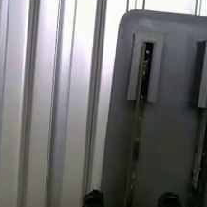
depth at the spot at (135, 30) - 21 cm
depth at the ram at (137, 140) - 21 cm
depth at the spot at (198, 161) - 20 cm
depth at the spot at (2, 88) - 23 cm
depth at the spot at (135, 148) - 21 cm
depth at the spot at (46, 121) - 23 cm
